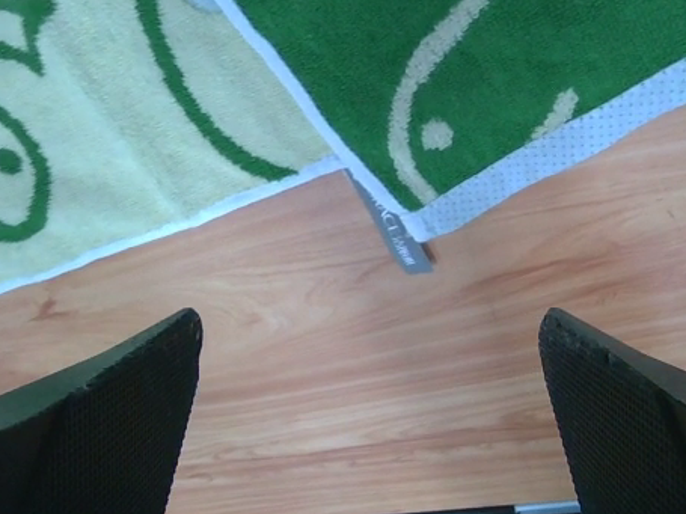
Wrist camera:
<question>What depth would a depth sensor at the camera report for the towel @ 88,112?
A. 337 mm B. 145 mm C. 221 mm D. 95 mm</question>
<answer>C</answer>
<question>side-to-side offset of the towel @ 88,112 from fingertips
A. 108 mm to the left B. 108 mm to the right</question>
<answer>A</answer>
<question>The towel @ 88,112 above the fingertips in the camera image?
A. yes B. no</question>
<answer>A</answer>
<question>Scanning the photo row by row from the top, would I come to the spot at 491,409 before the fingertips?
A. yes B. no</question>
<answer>B</answer>
